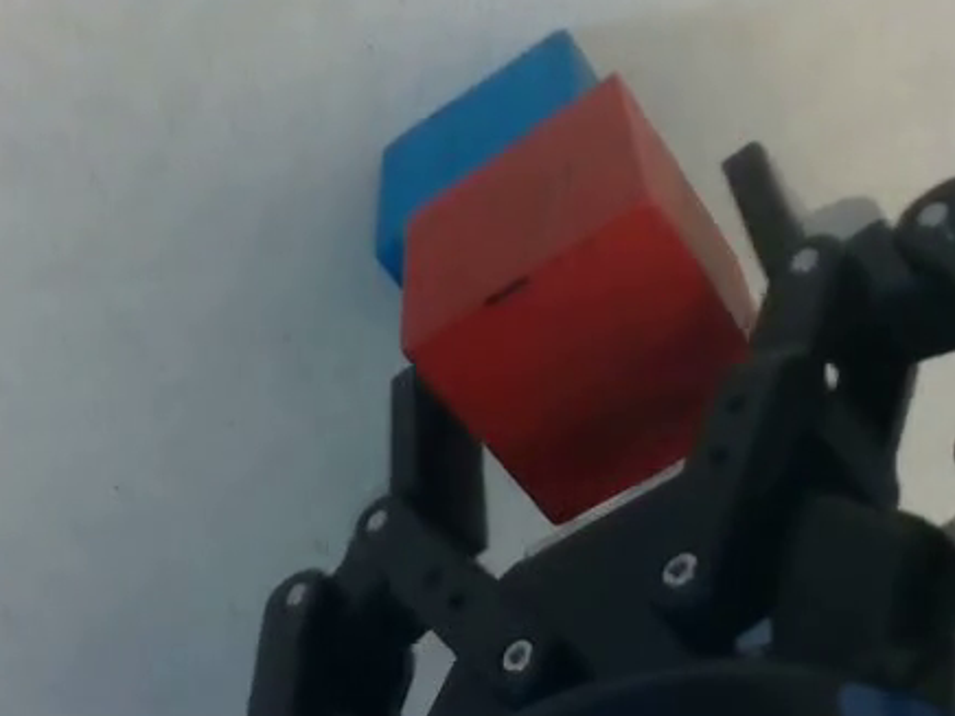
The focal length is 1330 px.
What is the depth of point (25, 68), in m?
0.299
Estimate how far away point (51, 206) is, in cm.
32.0
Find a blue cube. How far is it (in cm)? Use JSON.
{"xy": [469, 130], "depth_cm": 28.1}
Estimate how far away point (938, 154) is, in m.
0.309
